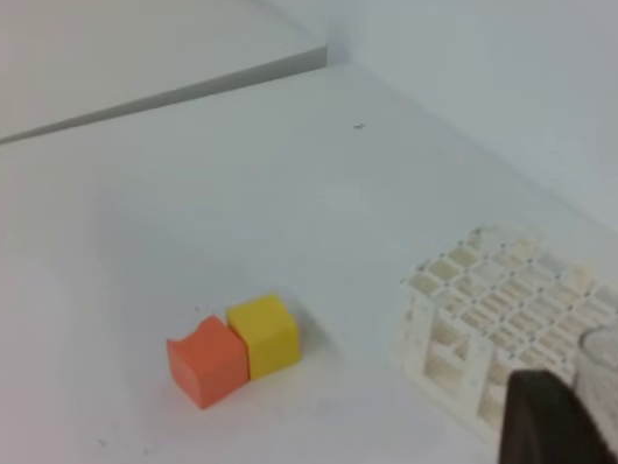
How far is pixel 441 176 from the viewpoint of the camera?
637mm

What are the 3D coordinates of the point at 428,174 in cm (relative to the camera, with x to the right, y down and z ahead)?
(10.8, -5.2, 64.0)

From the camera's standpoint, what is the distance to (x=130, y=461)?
0.40 m

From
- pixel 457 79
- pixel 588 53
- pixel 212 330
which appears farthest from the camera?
pixel 457 79

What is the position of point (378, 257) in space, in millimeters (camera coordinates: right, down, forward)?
(53, 19, 542)

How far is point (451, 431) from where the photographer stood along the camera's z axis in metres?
0.41

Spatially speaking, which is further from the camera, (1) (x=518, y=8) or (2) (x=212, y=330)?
(1) (x=518, y=8)

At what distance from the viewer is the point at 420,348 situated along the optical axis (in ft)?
1.40

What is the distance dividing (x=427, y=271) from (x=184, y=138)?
0.33 m

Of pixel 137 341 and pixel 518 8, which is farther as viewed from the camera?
pixel 518 8

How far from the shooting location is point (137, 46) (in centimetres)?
85.0

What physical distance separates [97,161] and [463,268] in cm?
36.5

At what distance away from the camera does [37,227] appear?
1.855 ft

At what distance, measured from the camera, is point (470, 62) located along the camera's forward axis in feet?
2.17

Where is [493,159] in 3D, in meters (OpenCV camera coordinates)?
(0.172, -0.068, 0.662)

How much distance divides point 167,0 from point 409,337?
0.69m

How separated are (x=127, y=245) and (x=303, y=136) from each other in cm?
21.7

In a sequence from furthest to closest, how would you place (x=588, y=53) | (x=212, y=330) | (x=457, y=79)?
1. (x=457, y=79)
2. (x=588, y=53)
3. (x=212, y=330)

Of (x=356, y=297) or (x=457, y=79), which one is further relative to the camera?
(x=457, y=79)

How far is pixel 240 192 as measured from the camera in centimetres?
60.8

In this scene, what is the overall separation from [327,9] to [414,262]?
16.27 inches

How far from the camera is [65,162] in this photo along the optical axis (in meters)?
0.64

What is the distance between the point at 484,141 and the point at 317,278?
252 mm
